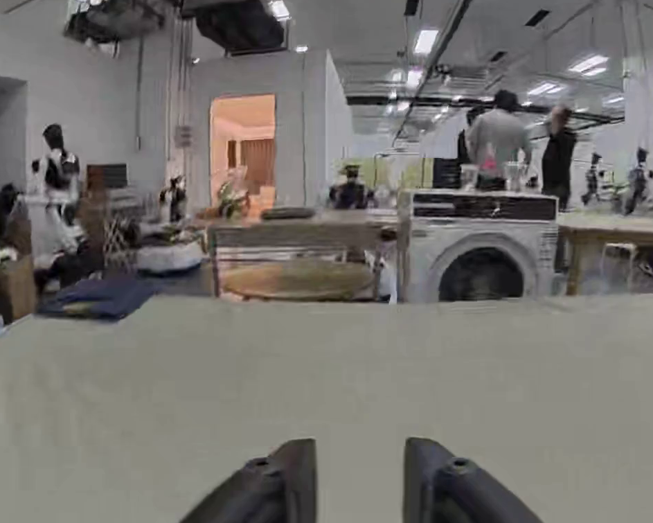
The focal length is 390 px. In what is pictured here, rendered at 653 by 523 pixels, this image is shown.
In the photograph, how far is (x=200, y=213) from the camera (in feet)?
6.02

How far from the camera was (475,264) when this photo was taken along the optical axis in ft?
4.69

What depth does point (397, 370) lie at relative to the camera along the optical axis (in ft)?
2.02

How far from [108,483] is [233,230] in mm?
1351

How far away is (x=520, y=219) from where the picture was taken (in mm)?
1336

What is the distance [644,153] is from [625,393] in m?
5.49

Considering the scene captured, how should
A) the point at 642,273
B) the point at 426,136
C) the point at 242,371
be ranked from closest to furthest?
the point at 242,371 → the point at 642,273 → the point at 426,136

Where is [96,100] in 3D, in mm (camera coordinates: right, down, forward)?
(-3388, -2356, 4872)

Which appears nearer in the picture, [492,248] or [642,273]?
[492,248]

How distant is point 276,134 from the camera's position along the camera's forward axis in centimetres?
618.0

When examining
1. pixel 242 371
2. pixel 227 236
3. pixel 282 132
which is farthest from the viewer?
pixel 282 132

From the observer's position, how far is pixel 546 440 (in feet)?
1.30

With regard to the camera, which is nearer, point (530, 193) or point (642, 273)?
point (530, 193)

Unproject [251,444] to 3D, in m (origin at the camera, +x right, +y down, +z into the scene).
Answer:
(-0.091, 0.215, 0.428)

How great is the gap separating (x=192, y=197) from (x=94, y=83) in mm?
2498

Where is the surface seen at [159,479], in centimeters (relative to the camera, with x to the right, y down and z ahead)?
(-18.1, 22.8, 35.5)

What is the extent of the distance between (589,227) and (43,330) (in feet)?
5.86

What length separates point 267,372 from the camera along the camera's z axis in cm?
61.9

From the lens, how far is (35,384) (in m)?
0.52

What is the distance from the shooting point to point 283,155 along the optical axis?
20.464 feet

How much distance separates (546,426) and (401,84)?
8.36m

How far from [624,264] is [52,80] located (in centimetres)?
669.2

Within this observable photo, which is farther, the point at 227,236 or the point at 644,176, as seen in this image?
the point at 644,176
